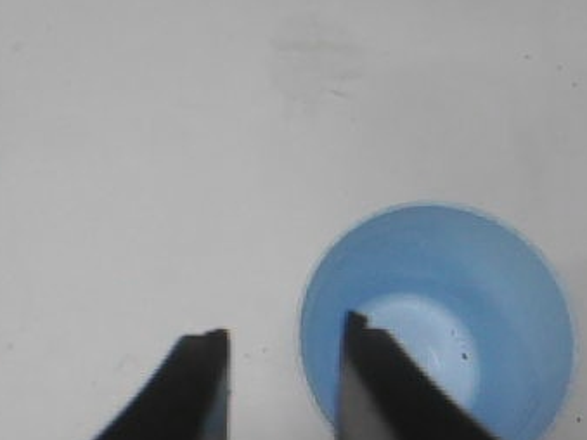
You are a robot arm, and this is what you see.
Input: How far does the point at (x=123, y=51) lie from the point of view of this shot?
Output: 0.348m.
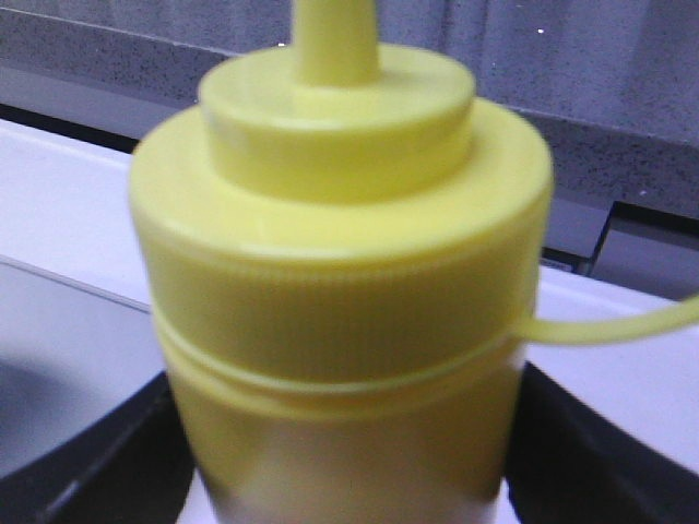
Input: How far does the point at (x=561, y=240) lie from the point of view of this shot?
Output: 0.336m.
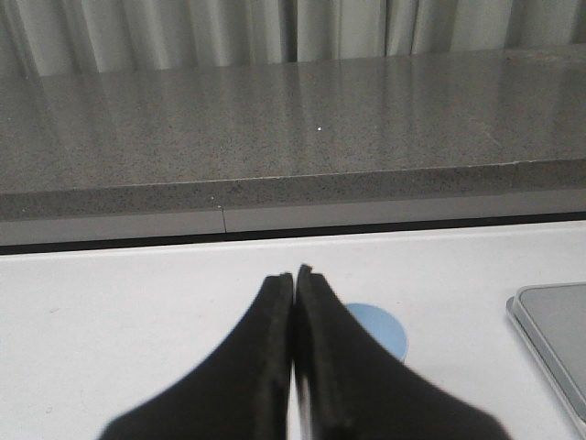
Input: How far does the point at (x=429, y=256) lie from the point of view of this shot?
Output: 0.561m.
